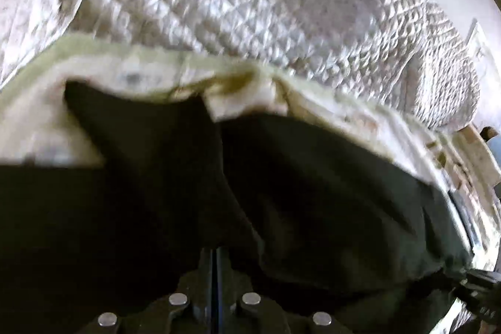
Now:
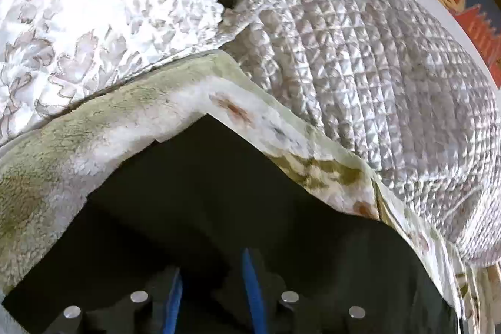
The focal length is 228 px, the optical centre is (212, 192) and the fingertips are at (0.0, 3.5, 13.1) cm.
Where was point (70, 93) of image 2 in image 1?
out of view
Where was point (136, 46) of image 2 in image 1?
out of view
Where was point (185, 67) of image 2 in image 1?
[26, 72]
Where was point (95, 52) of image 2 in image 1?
out of view
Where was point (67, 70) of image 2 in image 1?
out of view
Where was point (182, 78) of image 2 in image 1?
[19, 87]
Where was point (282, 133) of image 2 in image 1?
[138, 76]
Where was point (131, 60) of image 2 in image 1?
out of view
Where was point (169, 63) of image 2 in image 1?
[14, 77]
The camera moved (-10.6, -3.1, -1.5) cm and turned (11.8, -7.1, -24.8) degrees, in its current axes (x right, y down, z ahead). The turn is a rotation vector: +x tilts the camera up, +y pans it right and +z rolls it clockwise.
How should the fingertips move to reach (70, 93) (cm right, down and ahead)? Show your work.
Match in image 1: out of view, so can't triangulate
Estimated depth: about 15.4 cm
Right of the camera: about -12.2 cm
Down from the camera: about -8.5 cm
From the fingertips = (right, down, depth) - fingertips = (-12.2, -8.5, 15.4) - (0.0, 3.5, 13.1) = (-12.2, -12.0, 2.3) cm
Between the fingers? no
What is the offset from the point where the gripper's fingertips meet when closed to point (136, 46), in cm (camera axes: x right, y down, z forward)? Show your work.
Match in image 1: out of view, so can't triangulate
Estimated depth: about 19.5 cm
Right of the camera: about -8.0 cm
Down from the camera: about -15.5 cm
From the fingertips = (right, down, depth) - fingertips = (-8.0, -15.5, 19.5) - (0.0, 3.5, 13.1) = (-8.0, -19.0, 6.4) cm
Between the fingers? no
